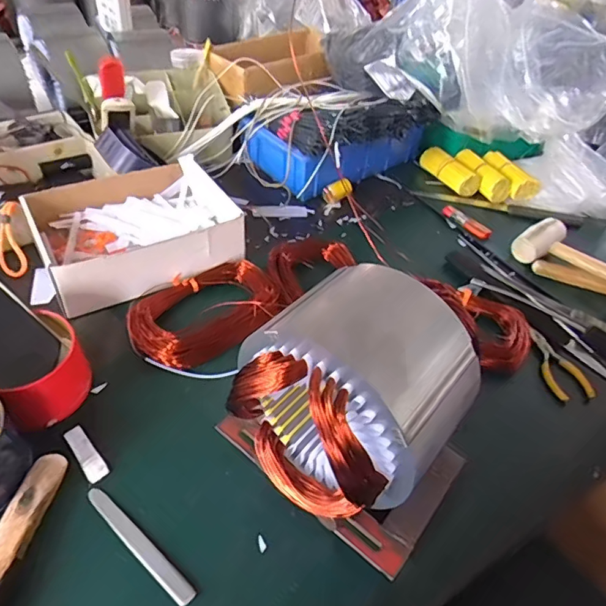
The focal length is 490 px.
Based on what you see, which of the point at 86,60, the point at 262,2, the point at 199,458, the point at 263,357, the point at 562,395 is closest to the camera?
the point at 263,357

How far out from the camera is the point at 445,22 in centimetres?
79.6

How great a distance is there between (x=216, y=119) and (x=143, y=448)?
0.649 meters

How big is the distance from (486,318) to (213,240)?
0.373 m

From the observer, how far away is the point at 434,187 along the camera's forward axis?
2.978 feet

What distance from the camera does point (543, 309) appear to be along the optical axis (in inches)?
25.97

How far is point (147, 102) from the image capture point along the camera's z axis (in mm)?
847

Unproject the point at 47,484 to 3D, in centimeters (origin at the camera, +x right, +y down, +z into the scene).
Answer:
(-22.2, 15.8, 42.3)

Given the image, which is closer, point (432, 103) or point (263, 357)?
point (263, 357)

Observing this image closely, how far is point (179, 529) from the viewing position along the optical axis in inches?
16.47

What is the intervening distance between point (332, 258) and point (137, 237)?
0.889ft

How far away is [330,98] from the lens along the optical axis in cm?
89.3

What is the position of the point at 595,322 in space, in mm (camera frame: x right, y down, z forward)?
(382, 26, 635)

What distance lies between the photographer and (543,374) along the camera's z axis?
58.2cm

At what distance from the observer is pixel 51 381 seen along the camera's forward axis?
478mm

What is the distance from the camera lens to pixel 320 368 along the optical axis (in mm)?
315

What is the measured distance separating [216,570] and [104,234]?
45.1cm

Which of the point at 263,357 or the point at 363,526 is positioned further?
the point at 363,526

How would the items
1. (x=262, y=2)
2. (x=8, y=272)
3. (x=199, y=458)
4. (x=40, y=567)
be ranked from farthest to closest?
(x=262, y=2) → (x=8, y=272) → (x=199, y=458) → (x=40, y=567)

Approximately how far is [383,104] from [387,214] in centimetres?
21.6

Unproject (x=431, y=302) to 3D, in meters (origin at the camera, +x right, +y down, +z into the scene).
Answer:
(0.093, 0.000, 0.352)

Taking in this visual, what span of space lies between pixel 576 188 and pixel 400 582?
72.9cm

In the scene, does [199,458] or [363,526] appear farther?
[199,458]
